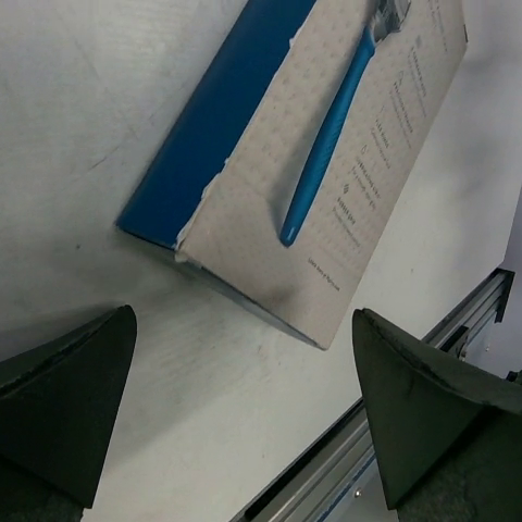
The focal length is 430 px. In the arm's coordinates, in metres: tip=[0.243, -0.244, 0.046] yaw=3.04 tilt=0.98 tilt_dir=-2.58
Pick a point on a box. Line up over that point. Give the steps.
Box: at (211, 200)
Where the gripper would land: (184, 290)
Gap right in the picture ≈ -0.016 m (as if seen from straight overhead; perspective puts the point's pixel right of the landing spot)
Gap up in the picture ≈ 0.044 m
Picture right, in the arm's axes = (cos(yaw), sin(yaw)) = (cos(3.04), sin(3.04)) = (-0.995, 0.101)
Picture up, in the arm's axes = (-sin(yaw), cos(yaw)) = (-0.101, -0.995)
Move = gap right * picture right + gap up * picture up = -0.016 * (-0.995, 0.101) + 0.044 * (-0.101, -0.995) = (0.011, -0.045) m
New position = tip + move = (0.243, -0.244) + (0.011, -0.045) = (0.254, -0.289) m
Length of the move = sqrt(0.011^2 + (-0.045)^2) = 0.046 m
Lined up to begin with (within 0.02 m)? 0.046 >= 0.02, so no
